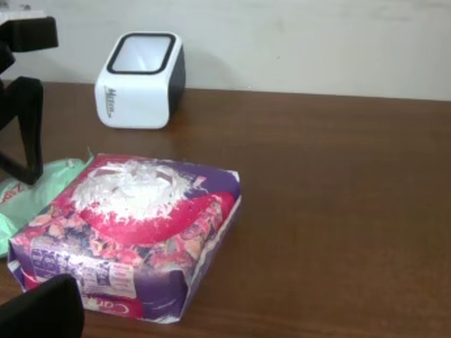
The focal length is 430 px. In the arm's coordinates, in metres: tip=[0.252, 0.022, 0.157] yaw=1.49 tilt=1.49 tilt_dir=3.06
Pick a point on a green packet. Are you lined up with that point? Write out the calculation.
Green packet: at (1, 208)
Going straight down, the gripper lands: below the picture
Error right in the picture ~ -0.222 m
Error up in the picture ~ 0.192 m
Picture right, in the arm's axes = (cos(yaw), sin(yaw)) = (cos(1.49), sin(1.49)) = (0.081, 0.997)
Picture up, in the arm's axes = (-sin(yaw), cos(yaw)) = (-0.997, 0.081)
Move = error right * picture right + error up * picture up = -0.222 * (0.081, 0.997) + 0.192 * (-0.997, 0.081) = (-0.209, -0.206) m
Target = tip + move = (0.252, 0.022) + (-0.209, -0.206) = (0.043, -0.184) m
Length of the move = sqrt((-0.209)**2 + (-0.206)**2) = 0.293 m
Lined up (within 0.02 m)? 0.293 >= 0.02, so no
